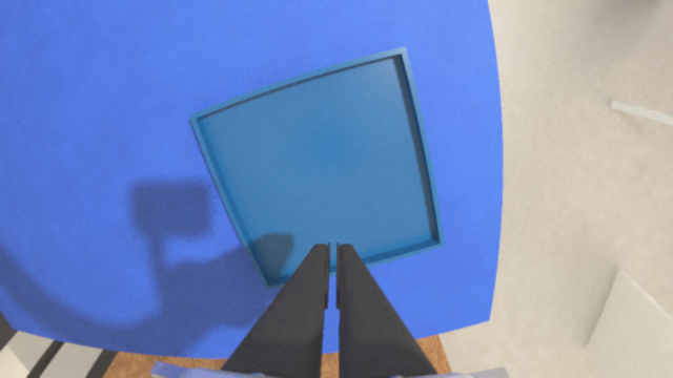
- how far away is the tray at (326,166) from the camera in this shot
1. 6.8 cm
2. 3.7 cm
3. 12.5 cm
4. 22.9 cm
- 4
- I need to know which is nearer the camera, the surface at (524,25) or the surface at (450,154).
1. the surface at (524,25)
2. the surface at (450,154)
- 2
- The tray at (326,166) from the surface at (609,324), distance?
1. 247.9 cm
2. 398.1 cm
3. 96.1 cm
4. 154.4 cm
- 1
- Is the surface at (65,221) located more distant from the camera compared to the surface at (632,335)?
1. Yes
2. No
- 2
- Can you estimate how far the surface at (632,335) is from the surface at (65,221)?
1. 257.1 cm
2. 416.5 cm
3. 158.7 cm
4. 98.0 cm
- 1
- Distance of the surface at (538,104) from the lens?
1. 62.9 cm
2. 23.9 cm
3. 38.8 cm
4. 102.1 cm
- 4
